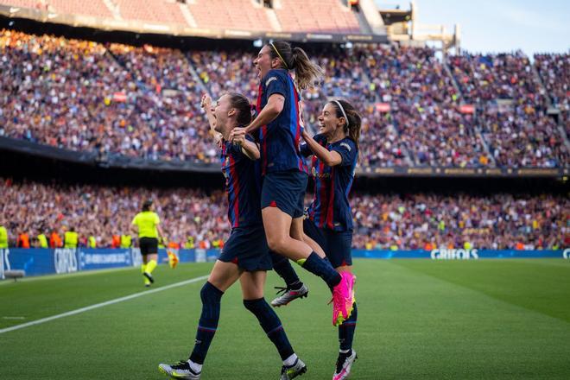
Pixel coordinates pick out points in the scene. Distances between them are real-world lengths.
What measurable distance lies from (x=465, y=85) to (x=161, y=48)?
70.2 feet

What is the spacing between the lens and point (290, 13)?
57406mm

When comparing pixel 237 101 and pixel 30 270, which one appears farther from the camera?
pixel 30 270

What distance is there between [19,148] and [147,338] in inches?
1105

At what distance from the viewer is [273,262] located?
6.99m

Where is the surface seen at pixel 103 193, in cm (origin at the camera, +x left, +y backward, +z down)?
(1036, -4359, 22)

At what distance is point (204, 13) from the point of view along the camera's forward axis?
5500cm

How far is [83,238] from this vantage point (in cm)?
3738

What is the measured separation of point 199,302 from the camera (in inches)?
551

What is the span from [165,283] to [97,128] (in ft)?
82.3

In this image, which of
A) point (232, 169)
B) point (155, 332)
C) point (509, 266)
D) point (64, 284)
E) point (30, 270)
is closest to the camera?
point (232, 169)

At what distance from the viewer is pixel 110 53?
49.4m

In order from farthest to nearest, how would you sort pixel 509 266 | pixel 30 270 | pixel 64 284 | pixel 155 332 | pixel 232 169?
pixel 509 266, pixel 30 270, pixel 64 284, pixel 155 332, pixel 232 169

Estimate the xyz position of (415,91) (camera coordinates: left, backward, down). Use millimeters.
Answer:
(-9086, -53125, -6867)

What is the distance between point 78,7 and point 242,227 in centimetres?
4728

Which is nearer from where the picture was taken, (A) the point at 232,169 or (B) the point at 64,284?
(A) the point at 232,169

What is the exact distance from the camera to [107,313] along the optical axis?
1202cm

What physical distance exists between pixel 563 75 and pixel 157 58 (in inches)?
1141

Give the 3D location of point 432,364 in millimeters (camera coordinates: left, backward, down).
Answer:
(-1328, -6898, 1577)

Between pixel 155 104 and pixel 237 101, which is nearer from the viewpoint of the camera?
pixel 237 101

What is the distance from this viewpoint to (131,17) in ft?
169

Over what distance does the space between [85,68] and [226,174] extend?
138 feet

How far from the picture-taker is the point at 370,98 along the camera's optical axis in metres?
52.5
